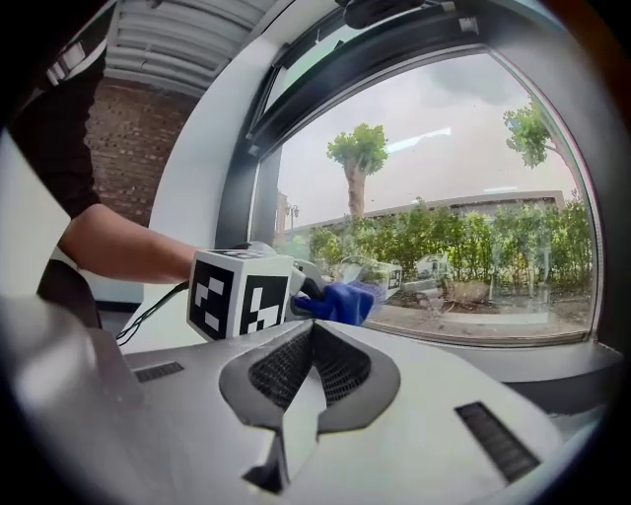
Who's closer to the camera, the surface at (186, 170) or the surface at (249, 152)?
The surface at (186, 170).
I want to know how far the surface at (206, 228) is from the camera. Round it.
19 inches.
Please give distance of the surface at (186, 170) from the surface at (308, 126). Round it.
19 inches.
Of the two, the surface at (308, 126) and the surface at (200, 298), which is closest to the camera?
The surface at (200, 298).
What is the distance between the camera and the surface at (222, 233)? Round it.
20 inches.
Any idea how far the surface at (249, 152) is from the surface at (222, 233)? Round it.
14 inches.
